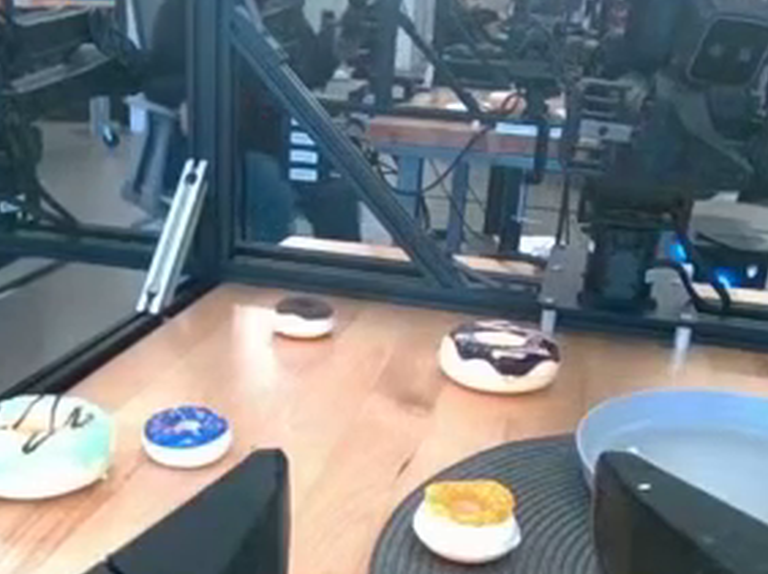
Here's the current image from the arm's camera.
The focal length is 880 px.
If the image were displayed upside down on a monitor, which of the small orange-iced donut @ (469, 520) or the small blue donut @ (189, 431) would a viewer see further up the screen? The small orange-iced donut.
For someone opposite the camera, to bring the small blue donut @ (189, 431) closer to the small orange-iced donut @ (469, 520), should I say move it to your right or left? Left.
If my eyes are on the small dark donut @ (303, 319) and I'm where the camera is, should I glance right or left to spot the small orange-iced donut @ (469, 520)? Right.
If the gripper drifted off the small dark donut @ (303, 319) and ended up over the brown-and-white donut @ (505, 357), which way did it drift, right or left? Right.
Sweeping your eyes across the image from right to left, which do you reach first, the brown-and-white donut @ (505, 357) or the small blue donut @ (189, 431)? The brown-and-white donut.
